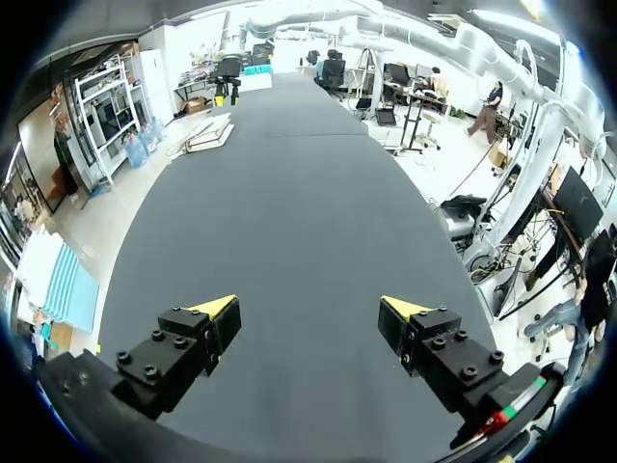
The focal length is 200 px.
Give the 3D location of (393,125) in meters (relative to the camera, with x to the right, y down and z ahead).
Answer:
(0.925, -1.122, 1.871)

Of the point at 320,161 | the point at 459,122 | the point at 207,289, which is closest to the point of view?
the point at 207,289

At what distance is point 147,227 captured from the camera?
13.92 inches

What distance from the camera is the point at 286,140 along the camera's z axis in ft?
1.916

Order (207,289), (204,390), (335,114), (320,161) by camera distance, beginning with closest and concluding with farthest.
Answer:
1. (204,390)
2. (207,289)
3. (320,161)
4. (335,114)

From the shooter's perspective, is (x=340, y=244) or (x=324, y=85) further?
(x=324, y=85)

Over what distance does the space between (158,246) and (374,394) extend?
1.418 ft

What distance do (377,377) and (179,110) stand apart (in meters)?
6.146

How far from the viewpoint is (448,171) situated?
2.002 metres

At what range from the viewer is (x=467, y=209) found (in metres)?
0.924

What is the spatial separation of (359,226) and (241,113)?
2.717 feet

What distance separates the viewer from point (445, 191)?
1.745m

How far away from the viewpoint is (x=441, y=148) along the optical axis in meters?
2.418

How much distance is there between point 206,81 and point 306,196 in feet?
16.185

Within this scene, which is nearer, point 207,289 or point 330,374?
point 330,374

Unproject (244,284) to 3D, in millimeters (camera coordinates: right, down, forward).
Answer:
(-93, 79, 280)

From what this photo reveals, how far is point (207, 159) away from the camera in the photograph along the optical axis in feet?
1.732

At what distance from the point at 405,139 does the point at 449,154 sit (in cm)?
83.0

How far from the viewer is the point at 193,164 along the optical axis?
51.4 cm

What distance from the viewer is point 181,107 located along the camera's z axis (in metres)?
3.964

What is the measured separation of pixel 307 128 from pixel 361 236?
485mm

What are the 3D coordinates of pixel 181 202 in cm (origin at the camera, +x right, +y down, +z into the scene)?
(-29.2, -6.3, 40.3)

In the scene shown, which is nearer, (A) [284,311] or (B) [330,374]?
(B) [330,374]
